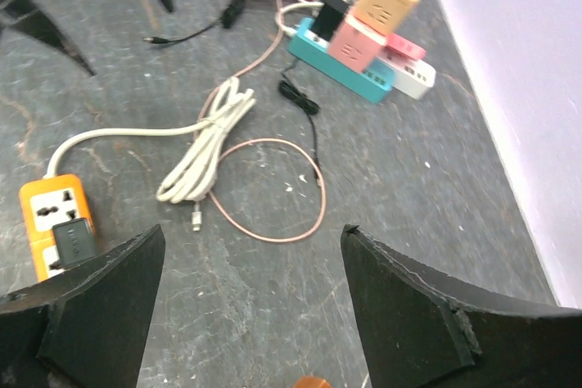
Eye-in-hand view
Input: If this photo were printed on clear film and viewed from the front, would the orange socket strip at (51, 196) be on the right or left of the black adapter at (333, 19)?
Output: left
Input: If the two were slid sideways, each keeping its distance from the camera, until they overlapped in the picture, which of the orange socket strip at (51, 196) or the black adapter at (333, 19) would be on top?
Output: the orange socket strip
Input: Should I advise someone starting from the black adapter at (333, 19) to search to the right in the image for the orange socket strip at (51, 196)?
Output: no
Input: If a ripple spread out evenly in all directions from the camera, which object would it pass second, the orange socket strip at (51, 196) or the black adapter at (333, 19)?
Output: the black adapter
